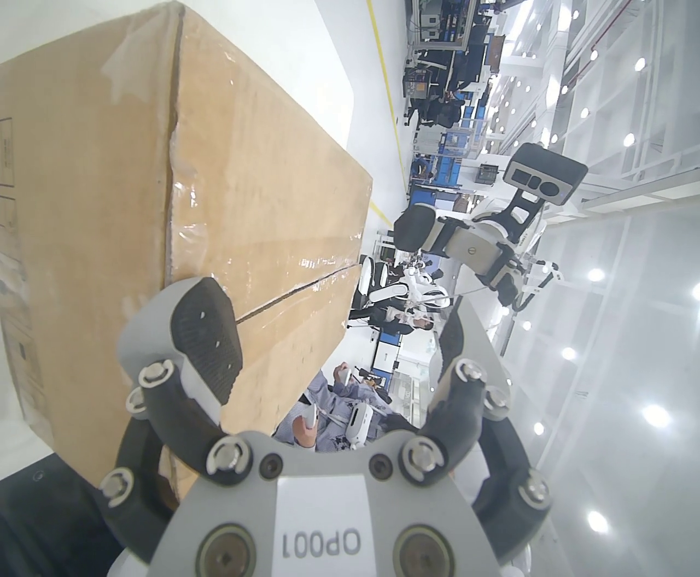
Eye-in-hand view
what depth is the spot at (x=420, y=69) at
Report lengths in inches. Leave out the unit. 175.0
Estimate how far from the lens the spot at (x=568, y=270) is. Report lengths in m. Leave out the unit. 5.516
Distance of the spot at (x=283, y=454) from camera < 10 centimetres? yes
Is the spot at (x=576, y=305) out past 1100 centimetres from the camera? no
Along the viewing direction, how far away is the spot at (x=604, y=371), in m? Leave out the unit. 4.375
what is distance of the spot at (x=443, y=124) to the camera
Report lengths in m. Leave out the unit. 5.582
